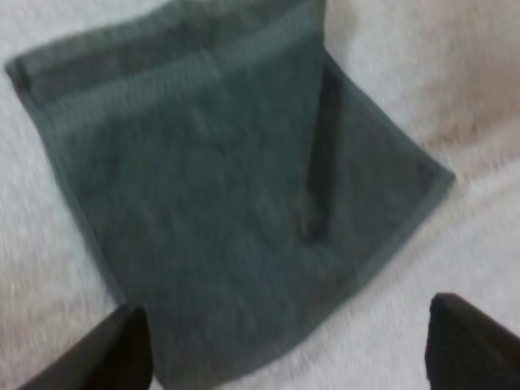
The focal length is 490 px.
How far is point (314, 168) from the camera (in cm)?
40.3
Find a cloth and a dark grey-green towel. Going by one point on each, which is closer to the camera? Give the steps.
Cloth: at (425, 57), depth: about 46.6 cm
Dark grey-green towel: at (239, 187), depth: about 38.6 cm
Depths: 38.6 < 46.6
Closer: dark grey-green towel
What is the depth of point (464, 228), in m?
0.428
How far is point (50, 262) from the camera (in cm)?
33.7
